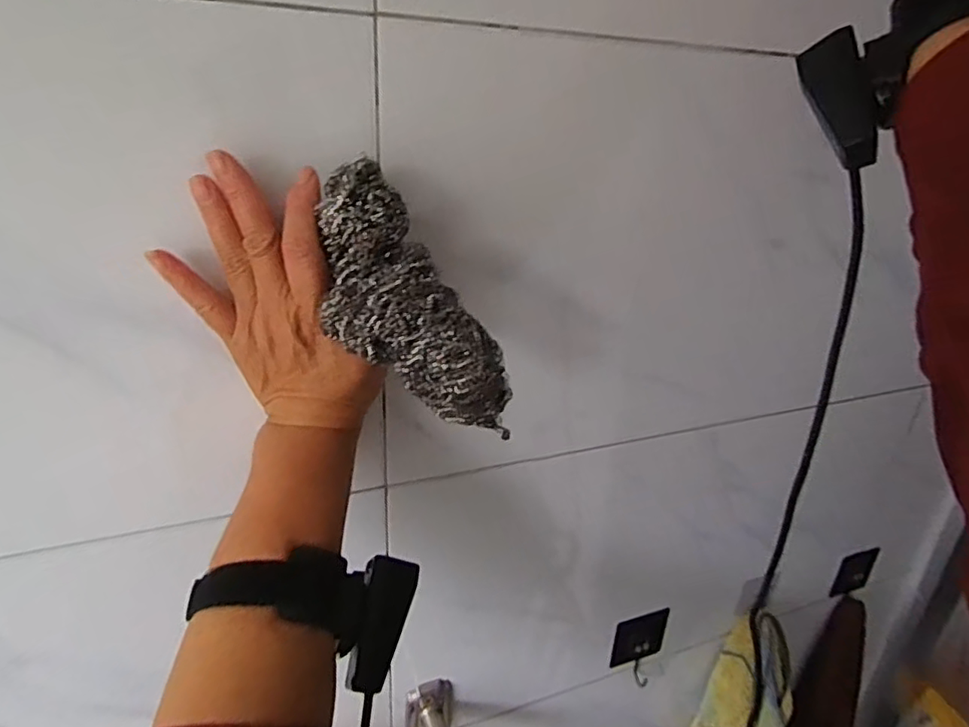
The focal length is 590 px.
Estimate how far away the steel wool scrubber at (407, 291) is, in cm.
30.0
